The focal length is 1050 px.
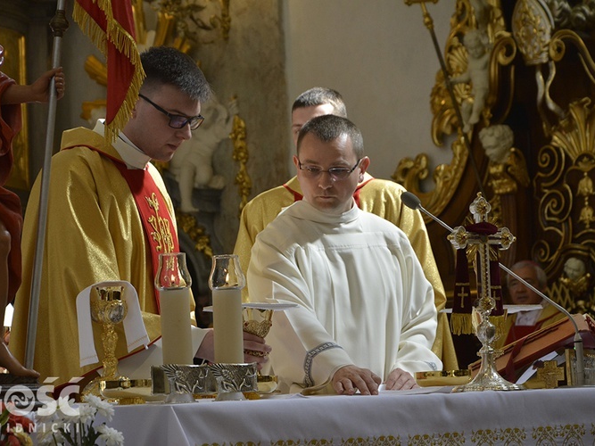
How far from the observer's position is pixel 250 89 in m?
9.97

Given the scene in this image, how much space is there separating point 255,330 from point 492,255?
2.69 feet

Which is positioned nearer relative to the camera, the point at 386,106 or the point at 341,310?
the point at 341,310

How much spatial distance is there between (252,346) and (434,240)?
544cm

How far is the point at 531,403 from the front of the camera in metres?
2.93

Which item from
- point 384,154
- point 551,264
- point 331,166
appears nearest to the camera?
point 331,166

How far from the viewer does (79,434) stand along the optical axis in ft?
7.38

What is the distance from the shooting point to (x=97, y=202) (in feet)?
12.7

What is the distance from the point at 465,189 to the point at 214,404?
5.75 metres

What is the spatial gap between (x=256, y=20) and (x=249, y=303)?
724 centimetres

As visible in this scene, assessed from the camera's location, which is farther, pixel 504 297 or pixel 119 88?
pixel 504 297

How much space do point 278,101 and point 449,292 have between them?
2723 millimetres

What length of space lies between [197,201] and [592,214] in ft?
13.8

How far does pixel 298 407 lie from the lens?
263 centimetres

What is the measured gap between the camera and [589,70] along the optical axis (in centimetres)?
712

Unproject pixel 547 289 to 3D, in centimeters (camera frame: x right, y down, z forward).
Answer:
(174, 46, 732)

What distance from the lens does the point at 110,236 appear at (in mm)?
3792

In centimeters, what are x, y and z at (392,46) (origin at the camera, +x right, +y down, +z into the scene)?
(80, -148, 878)

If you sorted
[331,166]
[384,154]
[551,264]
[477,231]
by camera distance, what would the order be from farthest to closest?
[384,154] → [551,264] → [331,166] → [477,231]

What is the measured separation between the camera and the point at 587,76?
23.7 feet

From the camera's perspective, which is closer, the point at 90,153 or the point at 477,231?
the point at 477,231

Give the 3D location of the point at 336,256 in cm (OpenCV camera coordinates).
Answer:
(15, 13, 395)

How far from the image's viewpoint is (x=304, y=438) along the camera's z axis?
8.58 feet
